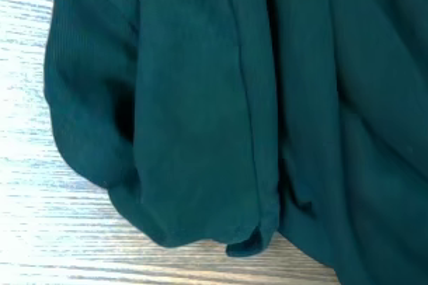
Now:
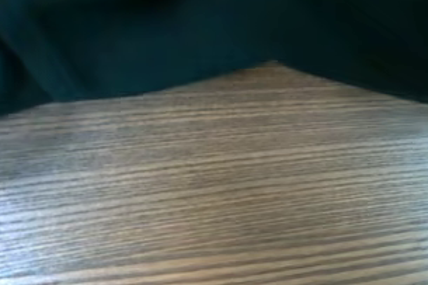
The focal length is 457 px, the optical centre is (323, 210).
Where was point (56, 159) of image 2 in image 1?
hidden
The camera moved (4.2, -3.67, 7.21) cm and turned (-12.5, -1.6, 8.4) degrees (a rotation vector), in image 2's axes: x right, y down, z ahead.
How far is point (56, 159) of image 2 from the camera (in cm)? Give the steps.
In image 1: hidden, so can't triangulate
Estimated depth ≈ 16.4 cm
